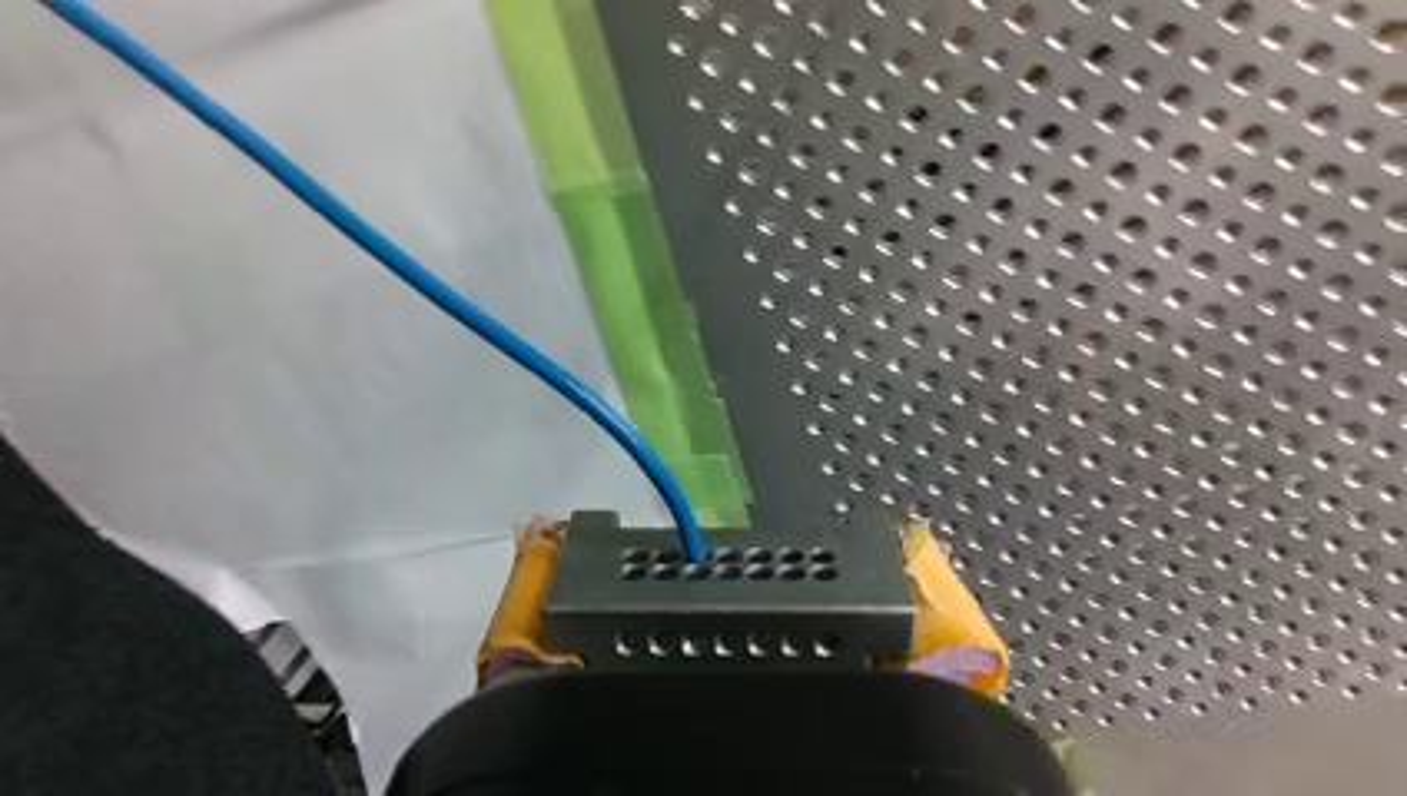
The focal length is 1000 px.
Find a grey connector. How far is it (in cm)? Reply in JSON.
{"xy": [731, 618], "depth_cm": 10.9}
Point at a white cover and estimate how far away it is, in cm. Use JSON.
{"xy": [250, 383], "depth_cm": 48.7}
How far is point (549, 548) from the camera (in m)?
0.126
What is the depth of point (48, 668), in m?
0.509
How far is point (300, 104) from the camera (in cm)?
39.7
